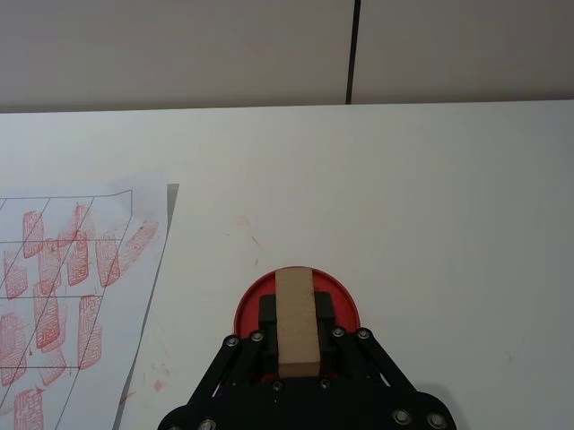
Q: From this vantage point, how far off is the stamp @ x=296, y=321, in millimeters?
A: 151 mm
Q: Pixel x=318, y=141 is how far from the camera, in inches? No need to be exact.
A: 11 in
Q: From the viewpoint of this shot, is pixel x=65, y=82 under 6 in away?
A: no
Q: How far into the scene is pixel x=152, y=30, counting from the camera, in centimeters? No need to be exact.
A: 28 cm
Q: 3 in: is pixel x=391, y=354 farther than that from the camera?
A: yes
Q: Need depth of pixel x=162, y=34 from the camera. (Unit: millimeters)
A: 277 mm
